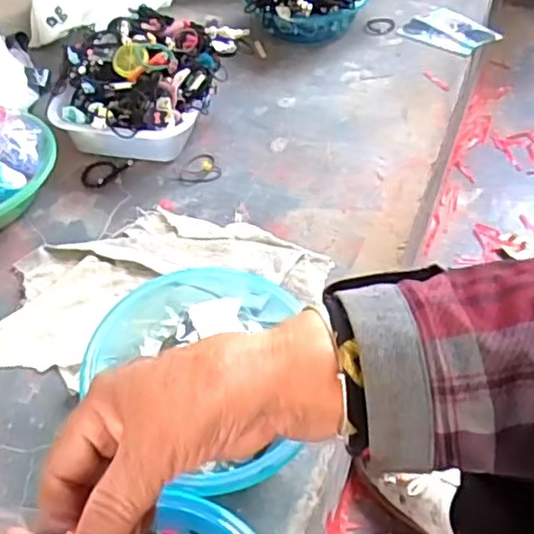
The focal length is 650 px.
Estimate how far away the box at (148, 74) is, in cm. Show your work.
Edges: (63, 54), (214, 92)
Actual size: about 23.4 cm
Size in pixels = sqrt((214 - 63)^2 + (92 - 54)^2) = 156 px
Depth = focal length * actual size / size in pixels = 650 * 23.4 / 156 = 97.5 cm
